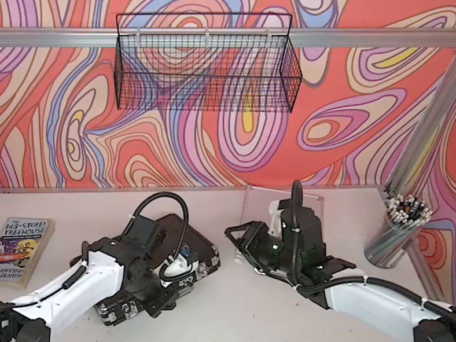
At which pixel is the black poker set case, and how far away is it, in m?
(188, 254), 0.808 m
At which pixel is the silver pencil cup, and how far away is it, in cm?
(405, 215), 92.9 cm
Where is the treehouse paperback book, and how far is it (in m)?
(18, 249), 1.054 m
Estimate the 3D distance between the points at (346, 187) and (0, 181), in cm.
101.7
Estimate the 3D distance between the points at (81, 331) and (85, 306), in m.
0.41
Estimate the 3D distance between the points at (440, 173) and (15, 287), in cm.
107.3
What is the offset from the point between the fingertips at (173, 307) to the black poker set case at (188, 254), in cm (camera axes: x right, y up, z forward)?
2.9, 11.5, -8.2
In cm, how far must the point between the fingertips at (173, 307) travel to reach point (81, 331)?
22.7
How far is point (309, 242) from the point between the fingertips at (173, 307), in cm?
32.5
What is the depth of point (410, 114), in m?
1.08
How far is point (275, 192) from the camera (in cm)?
114.9
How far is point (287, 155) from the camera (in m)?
1.18
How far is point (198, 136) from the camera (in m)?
1.13
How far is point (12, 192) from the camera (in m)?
1.24
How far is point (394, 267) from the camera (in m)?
1.05
